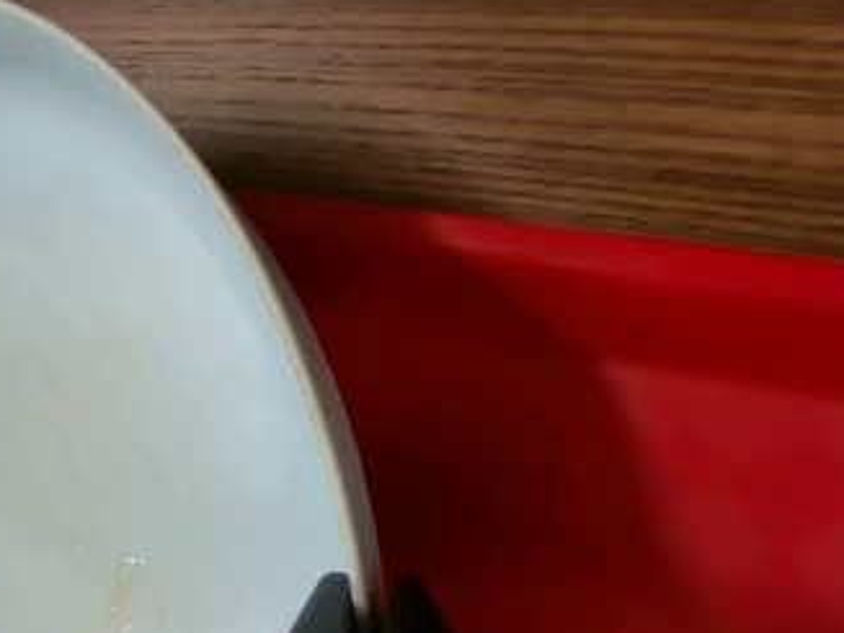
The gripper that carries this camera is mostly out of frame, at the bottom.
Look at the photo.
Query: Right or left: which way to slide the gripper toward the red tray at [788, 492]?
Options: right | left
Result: right
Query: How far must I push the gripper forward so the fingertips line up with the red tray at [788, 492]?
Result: 16 mm.
